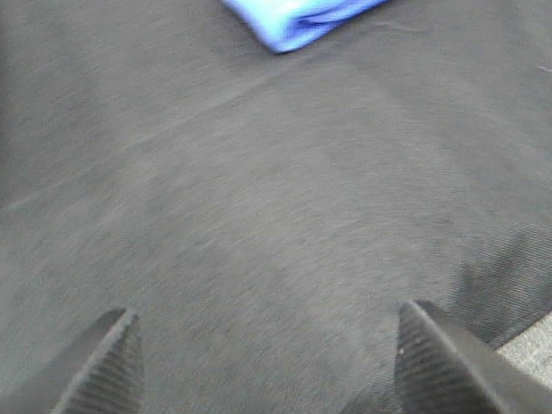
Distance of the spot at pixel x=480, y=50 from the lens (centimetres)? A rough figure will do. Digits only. 51
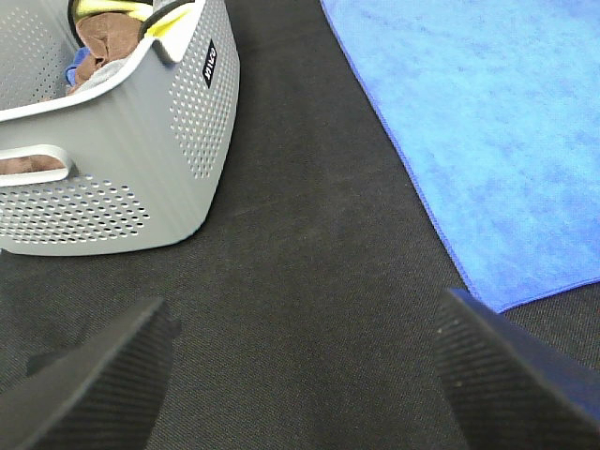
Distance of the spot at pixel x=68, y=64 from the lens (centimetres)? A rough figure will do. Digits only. 60
